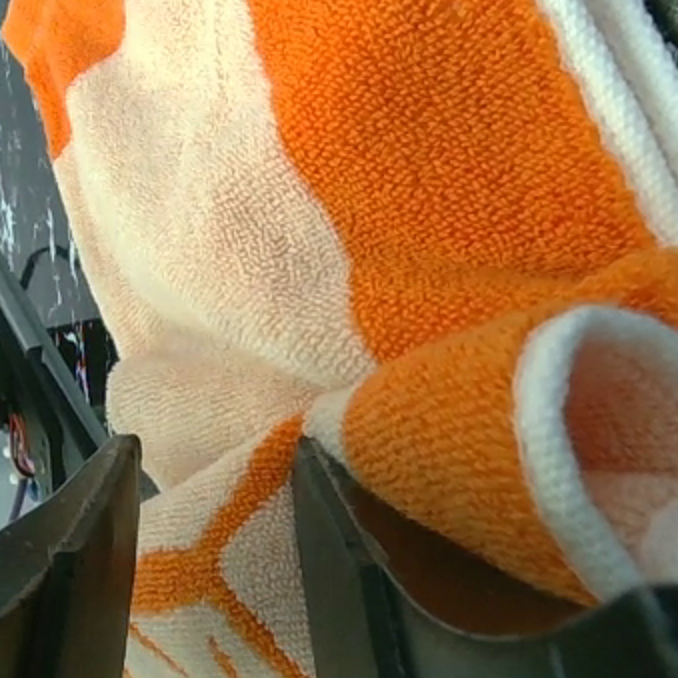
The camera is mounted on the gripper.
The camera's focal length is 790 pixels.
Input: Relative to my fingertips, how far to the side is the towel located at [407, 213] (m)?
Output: right by 0.031
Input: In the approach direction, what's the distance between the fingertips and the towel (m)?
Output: 0.016
